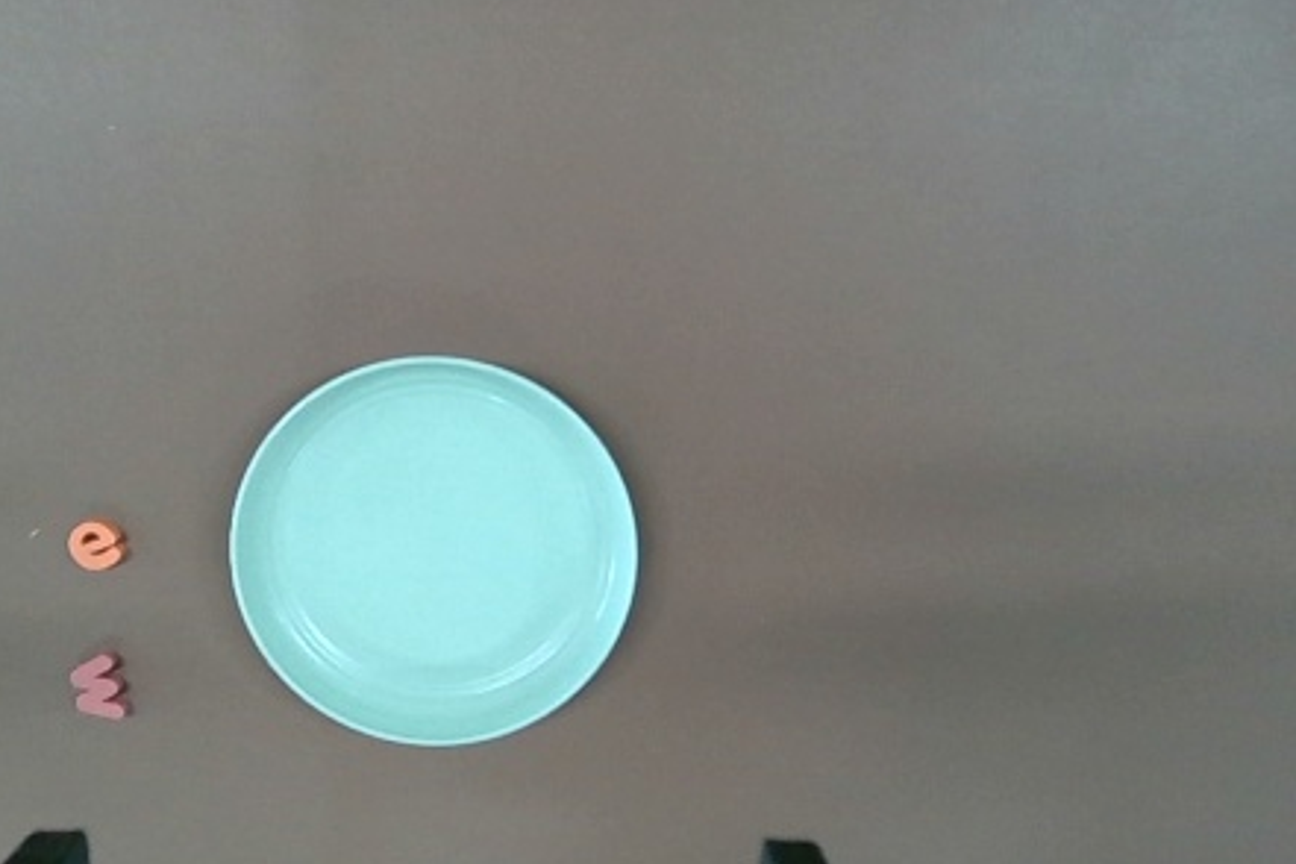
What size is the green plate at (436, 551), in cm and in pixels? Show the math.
Real size ≈ 20.0 cm
Opposite edges: (230, 551), (639, 551)
Size in the image = 639 - 230 = 409 px
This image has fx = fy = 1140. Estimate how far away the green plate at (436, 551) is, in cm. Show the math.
Depth = focal length · real size / size in the image = 1140 · 20.0 / 409 = 55.7 cm
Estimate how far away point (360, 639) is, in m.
0.59
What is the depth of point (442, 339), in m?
0.56
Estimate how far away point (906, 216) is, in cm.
53.7
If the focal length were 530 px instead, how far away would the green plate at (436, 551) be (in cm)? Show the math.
Depth = focal length · real size / size in the image = 530 · 20.0 / 409 = 25.9 cm
